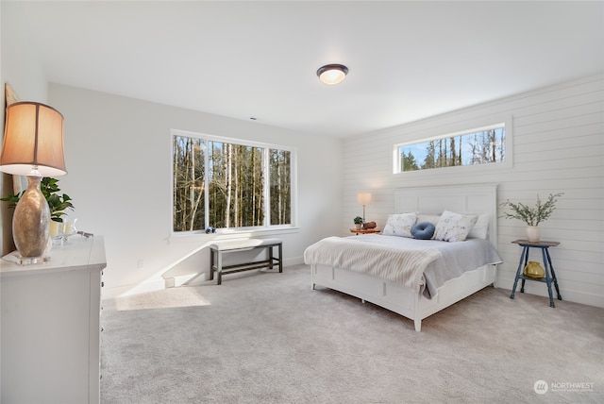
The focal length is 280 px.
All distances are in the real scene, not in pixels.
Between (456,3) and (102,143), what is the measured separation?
3.95 meters

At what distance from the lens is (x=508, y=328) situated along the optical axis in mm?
2578

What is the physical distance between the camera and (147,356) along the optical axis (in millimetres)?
2174

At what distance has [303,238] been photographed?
215 inches

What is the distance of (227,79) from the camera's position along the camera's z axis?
3.13 meters

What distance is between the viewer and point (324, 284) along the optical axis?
143 inches

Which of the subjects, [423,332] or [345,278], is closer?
[423,332]

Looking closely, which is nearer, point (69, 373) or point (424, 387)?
point (69, 373)

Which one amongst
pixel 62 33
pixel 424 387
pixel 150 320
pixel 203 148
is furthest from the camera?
pixel 203 148

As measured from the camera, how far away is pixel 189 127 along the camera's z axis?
413cm

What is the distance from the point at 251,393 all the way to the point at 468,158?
4269mm

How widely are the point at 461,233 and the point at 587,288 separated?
138 cm

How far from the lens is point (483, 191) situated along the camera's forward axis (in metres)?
3.94

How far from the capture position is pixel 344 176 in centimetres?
608

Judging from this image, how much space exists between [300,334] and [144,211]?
8.77 ft

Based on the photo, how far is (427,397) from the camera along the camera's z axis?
169 cm

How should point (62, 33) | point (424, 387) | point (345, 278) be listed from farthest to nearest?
point (345, 278)
point (62, 33)
point (424, 387)

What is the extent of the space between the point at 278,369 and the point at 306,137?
4366 mm

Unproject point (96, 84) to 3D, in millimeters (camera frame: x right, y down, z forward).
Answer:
(-2406, -1377, 3232)

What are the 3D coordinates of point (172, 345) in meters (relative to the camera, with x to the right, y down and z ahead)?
(-1.10, 1.21, 2.33)

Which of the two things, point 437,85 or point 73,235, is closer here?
point 73,235

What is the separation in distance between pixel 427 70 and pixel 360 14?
1.23 metres

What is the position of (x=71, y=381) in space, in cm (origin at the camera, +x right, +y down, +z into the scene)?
(-109, 85, 130)
